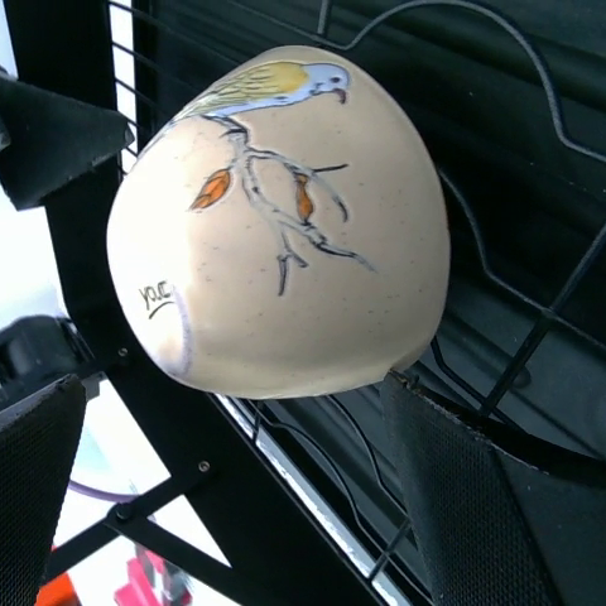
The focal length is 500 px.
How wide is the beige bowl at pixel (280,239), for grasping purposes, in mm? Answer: Side to side, the width of the beige bowl at pixel (280,239) is about 91 millimeters.
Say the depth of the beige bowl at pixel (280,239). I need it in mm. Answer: The beige bowl at pixel (280,239) is at a depth of 116 millimeters.
